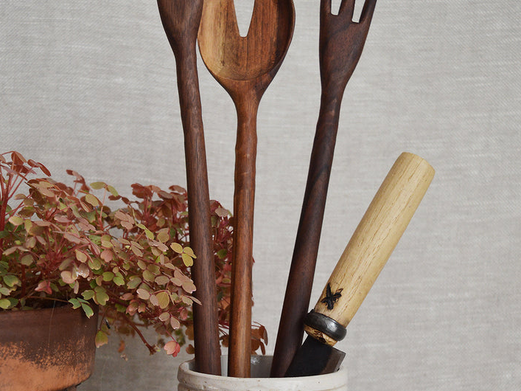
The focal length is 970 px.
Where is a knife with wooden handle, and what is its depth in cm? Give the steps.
Location: (361, 265)
Endpoints: (301, 375), (419, 156)
Apparent size = sqrt((419 - 301)**2 + (375 - 156)**2) = 249 px
True size ~ 12.9 cm
Depth = focal length * true size / apparent size = 970 * 12.9 / 249 = 50.3 cm
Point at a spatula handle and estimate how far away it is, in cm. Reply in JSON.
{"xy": [182, 40], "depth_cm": 51.0}
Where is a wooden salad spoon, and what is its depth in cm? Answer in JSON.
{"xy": [245, 92], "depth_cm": 53.2}
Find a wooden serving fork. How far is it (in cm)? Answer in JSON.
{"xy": [312, 211], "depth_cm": 52.1}
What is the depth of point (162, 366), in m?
0.681
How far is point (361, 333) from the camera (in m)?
0.702
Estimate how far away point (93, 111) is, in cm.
67.1
